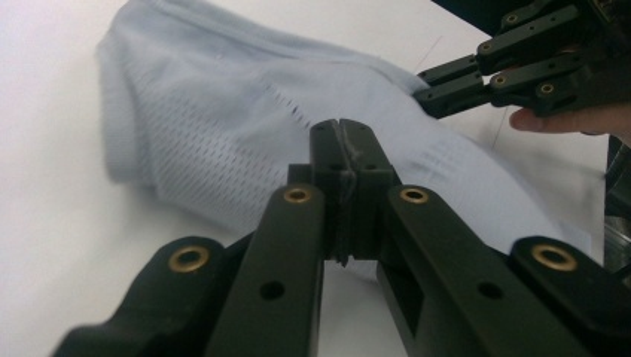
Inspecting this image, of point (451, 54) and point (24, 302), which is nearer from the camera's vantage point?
point (24, 302)

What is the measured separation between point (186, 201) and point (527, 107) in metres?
0.183

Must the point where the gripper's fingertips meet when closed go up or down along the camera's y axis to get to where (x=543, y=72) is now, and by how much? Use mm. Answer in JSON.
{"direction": "up", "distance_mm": 49}

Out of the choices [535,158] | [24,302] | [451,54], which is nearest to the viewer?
[24,302]

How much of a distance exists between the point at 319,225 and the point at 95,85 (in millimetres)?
206

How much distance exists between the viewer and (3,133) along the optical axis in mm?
172

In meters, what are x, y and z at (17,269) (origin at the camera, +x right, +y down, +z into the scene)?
(-0.134, 0.041, 0.144)

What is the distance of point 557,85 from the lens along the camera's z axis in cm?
15.7

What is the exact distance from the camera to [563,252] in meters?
0.061

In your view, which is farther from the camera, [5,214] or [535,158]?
[535,158]

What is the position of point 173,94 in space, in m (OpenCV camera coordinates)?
(-0.062, -0.037, 0.141)

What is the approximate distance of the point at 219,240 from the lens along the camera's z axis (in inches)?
6.86

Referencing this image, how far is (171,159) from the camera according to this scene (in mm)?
142

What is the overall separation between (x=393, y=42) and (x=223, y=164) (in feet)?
0.785

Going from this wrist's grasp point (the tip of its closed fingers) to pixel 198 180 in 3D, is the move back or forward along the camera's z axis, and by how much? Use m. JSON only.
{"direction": "forward", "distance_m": 0.037}

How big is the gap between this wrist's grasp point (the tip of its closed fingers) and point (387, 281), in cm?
4.3

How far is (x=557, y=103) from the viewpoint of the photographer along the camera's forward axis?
0.539 feet

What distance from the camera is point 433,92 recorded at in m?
0.188

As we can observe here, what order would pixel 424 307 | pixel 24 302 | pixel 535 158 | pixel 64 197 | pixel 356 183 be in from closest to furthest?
pixel 424 307 < pixel 356 183 < pixel 24 302 < pixel 64 197 < pixel 535 158

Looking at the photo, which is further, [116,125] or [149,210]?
[149,210]

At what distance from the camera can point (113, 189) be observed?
173 mm

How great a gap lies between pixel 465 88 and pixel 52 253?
8.92 inches

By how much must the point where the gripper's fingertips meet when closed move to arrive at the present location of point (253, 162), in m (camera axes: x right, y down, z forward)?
(-0.031, -0.002, 0.031)

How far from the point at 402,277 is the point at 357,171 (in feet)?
0.090

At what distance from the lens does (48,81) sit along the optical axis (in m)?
0.194

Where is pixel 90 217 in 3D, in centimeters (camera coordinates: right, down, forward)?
(-11.5, 2.0, 16.3)

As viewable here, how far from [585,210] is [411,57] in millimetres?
199
